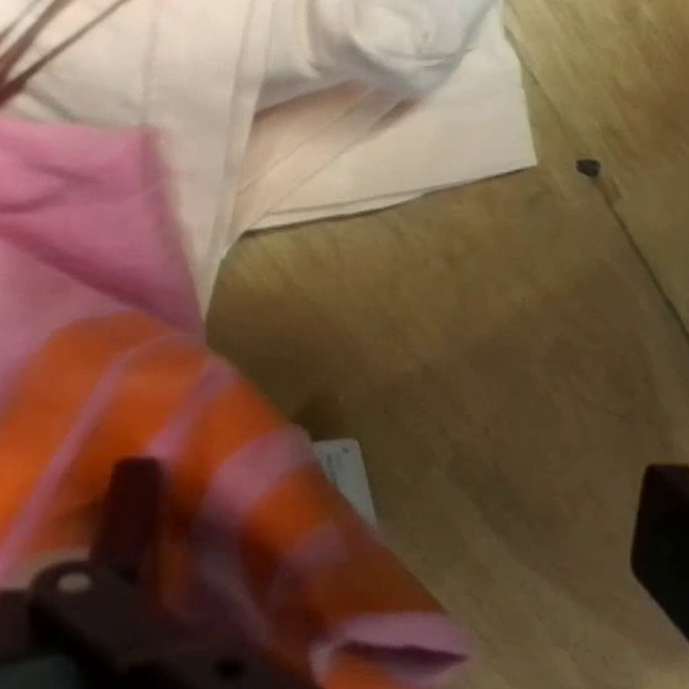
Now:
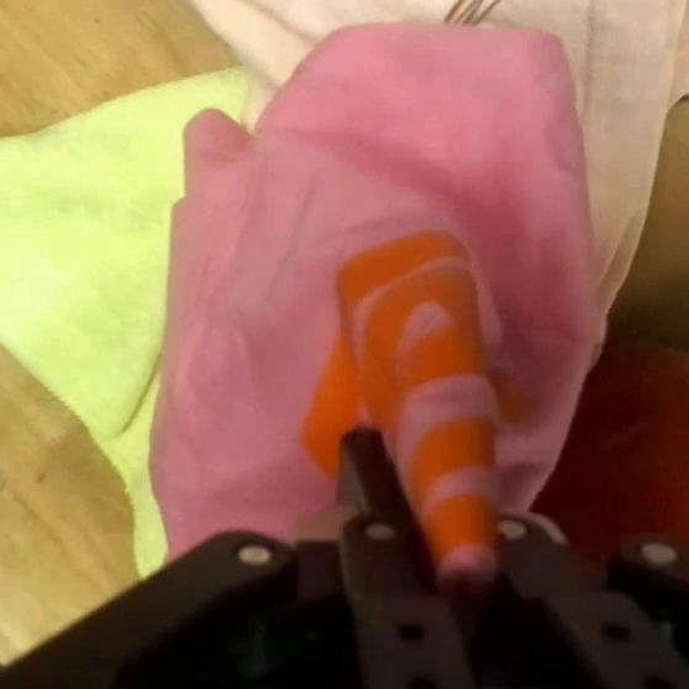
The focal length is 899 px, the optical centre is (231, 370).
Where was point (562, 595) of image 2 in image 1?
on the gripper
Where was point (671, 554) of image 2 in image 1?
on the gripper
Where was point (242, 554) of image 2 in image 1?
on the gripper
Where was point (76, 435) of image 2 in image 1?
out of view
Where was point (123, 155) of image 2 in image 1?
out of view
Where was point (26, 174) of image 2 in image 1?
out of view
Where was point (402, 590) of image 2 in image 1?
on the gripper
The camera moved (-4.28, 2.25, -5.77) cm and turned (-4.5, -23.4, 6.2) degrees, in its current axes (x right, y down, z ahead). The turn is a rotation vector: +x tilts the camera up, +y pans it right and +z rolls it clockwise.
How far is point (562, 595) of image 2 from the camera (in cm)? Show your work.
Match in image 1: it moves with the camera, so can't triangulate
Depth by eye ≈ 10.5 cm
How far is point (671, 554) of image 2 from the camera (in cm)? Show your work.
Match in image 1: it moves with the camera, so can't triangulate
Depth by eye ≈ 11.9 cm
